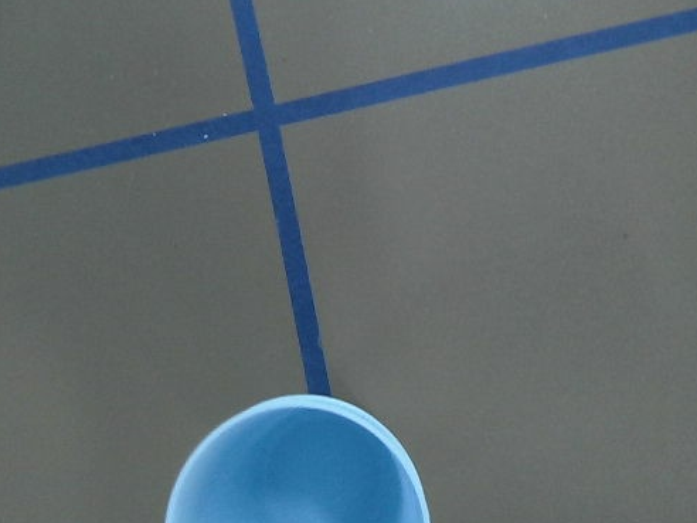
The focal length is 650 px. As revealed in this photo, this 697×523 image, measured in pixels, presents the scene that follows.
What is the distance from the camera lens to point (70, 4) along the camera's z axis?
0.309m

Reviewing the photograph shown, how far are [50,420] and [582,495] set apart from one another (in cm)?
23.8

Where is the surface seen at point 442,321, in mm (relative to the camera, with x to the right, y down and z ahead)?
(41, 26, 286)

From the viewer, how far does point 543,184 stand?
0.940 feet

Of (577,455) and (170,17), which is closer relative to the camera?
(577,455)

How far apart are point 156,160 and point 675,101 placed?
0.232 metres

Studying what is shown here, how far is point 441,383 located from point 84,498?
0.168m

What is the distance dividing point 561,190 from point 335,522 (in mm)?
174

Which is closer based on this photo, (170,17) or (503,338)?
(503,338)

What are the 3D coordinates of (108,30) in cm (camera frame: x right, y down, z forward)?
(-11.1, -10.7, 30.6)

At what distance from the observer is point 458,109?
292 millimetres

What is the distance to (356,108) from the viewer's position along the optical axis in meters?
0.295

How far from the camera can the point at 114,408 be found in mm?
294

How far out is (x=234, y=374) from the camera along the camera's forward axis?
291mm

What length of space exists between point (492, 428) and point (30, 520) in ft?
0.693

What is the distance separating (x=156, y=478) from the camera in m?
0.290

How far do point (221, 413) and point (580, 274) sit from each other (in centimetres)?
16.9

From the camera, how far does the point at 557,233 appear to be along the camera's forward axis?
0.285 meters

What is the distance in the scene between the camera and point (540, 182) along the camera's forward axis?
0.287m

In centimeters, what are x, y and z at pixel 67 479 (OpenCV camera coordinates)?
(-12.7, 9.8, 29.3)
